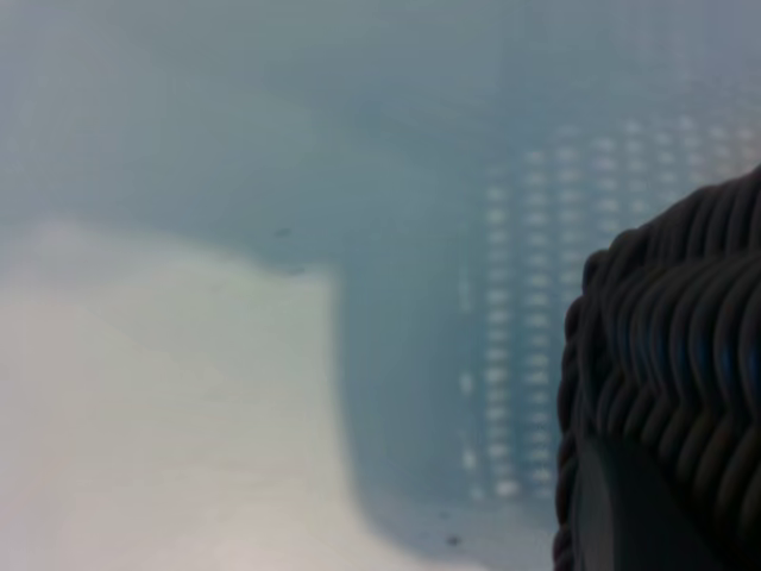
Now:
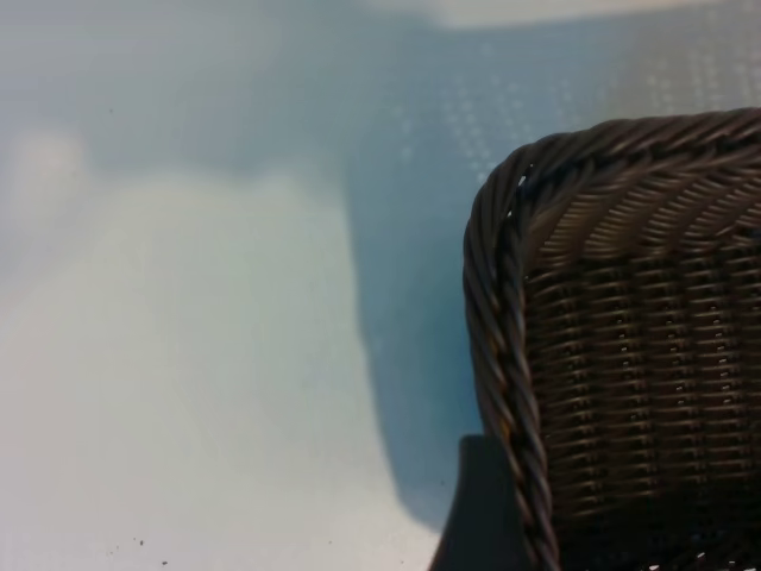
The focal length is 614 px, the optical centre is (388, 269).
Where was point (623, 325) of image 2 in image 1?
out of view
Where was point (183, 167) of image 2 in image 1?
out of view
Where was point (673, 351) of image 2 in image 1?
out of view
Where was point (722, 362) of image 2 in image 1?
out of view
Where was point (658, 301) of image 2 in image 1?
out of view
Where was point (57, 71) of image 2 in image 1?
out of view
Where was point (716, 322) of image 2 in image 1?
out of view
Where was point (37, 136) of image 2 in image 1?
out of view
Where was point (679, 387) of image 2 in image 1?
out of view
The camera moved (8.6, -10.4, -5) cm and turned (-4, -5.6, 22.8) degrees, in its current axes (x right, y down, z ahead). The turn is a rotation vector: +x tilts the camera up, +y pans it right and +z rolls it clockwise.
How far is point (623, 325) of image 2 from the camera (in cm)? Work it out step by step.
Same point in image 1: out of view, so can't triangulate
Depth by eye ≈ 31.5 cm
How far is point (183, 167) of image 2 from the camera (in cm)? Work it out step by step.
Same point in image 1: out of view, so can't triangulate
Depth by eye ≈ 31.8 cm
